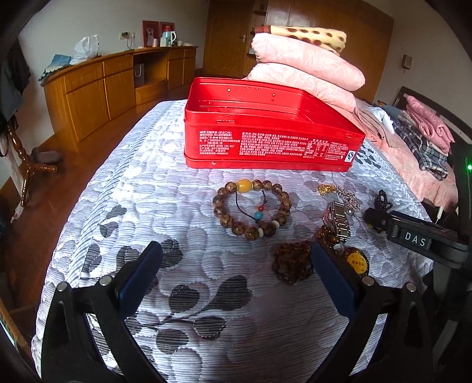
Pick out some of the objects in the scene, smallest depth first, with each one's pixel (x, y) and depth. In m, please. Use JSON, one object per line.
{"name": "brown bead bracelet", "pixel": [292, 264], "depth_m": 0.128}
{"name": "round yellow black pendant", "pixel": [356, 258], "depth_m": 0.133}
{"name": "brown bead bracelet", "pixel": [265, 229], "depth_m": 0.149}
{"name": "silver wristwatch", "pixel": [341, 227], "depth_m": 0.152}
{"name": "red metal box", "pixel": [229, 123], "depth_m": 0.170}
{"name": "pink folded quilt", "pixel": [315, 61], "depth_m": 0.682}
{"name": "pink folded quilt", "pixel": [281, 74], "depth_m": 0.791}
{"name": "wooden cabinet", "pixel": [119, 87], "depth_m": 1.145}
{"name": "wooden cabinet", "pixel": [175, 67], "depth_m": 1.854}

